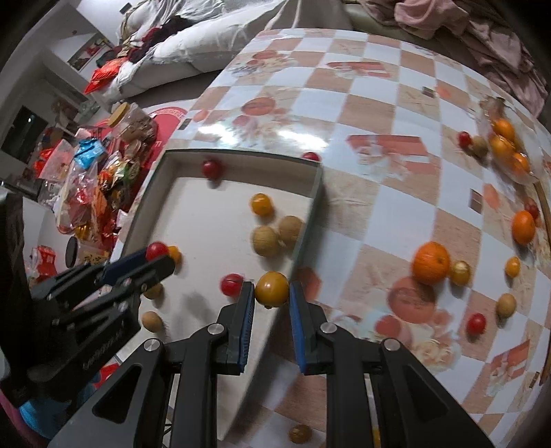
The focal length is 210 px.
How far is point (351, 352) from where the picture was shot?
64 millimetres

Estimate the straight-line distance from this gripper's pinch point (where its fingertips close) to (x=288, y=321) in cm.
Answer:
6.8

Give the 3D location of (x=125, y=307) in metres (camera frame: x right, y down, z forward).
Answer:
(-0.080, 0.040, 0.093)

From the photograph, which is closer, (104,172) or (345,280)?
(345,280)

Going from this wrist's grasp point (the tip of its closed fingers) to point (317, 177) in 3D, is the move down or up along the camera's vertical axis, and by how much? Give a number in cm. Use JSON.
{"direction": "up", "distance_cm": 8.4}

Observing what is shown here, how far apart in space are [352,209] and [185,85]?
5.942ft

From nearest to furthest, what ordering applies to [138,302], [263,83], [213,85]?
[138,302] < [263,83] < [213,85]

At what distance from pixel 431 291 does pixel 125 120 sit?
33.91 inches

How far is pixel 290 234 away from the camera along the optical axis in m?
0.175

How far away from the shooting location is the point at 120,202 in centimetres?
51.1

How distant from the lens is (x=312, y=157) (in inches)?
7.71

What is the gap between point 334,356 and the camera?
6.3 centimetres

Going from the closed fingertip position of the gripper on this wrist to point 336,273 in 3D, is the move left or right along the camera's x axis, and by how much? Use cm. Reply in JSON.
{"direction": "right", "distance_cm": 5.7}

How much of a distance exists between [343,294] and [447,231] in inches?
4.86

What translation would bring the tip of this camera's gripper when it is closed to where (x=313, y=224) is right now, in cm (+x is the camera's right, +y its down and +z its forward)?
(4.0, -4.6, 6.8)

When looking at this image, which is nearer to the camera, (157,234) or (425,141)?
(425,141)

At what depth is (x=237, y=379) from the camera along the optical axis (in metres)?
0.175

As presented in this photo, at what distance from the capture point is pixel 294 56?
27.7 cm

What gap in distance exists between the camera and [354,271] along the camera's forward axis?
0.574 ft

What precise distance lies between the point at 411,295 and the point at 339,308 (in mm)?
69

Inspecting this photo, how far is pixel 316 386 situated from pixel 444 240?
0.183 meters

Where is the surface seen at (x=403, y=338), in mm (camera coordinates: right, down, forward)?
(118, 92, 145)

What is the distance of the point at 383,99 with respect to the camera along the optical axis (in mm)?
206

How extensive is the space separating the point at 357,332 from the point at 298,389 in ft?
0.257

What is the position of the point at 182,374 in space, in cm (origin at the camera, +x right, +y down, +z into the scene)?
(-2.9, 4.5, 5.4)

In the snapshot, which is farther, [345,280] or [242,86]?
[242,86]

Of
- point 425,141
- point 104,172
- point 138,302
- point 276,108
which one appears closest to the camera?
point 138,302
